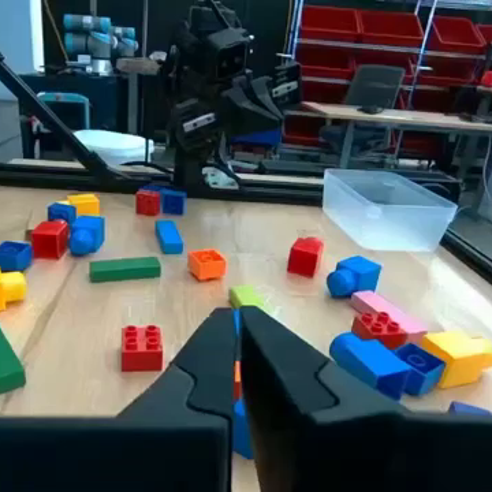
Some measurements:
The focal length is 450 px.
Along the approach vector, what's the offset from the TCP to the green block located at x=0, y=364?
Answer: 0.169 meters
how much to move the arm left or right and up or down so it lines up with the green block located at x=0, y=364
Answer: 0.145 meters to the left and 0.132 meters down
